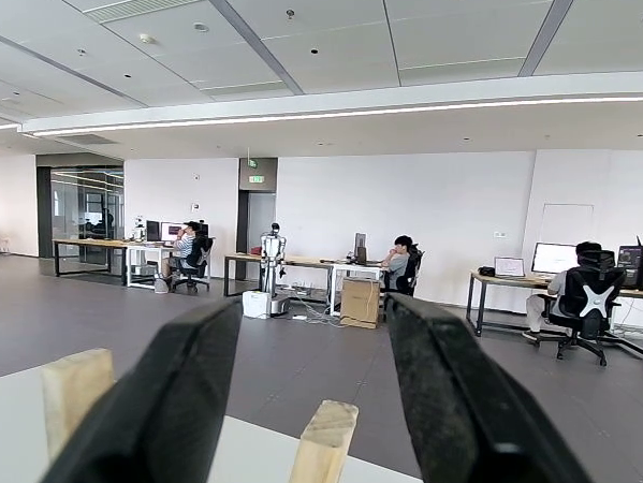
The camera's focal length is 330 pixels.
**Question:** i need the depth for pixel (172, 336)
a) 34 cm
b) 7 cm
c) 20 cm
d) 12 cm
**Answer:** b

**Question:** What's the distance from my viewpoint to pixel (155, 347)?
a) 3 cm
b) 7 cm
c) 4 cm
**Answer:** b

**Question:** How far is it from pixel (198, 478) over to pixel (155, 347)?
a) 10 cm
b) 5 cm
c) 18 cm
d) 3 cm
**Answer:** d

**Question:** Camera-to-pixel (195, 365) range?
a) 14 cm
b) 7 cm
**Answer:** b

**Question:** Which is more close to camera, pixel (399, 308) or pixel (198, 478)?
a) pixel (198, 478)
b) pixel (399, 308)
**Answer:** a

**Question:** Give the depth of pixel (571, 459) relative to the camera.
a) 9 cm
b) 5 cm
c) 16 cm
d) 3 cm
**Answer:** b

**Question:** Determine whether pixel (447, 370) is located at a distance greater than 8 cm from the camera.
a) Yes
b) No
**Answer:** b

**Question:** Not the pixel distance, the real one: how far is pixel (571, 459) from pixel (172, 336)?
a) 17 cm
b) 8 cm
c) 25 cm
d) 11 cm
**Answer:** b

